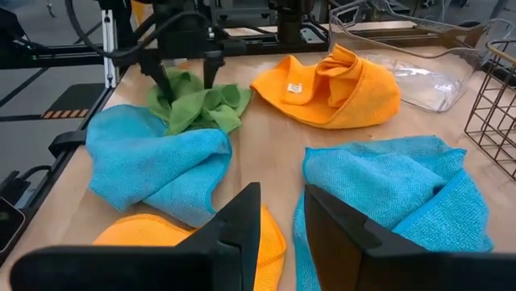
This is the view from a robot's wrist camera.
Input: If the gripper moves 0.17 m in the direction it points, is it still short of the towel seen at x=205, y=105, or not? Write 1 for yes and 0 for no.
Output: 1
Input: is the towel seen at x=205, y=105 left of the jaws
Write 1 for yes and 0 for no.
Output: 1
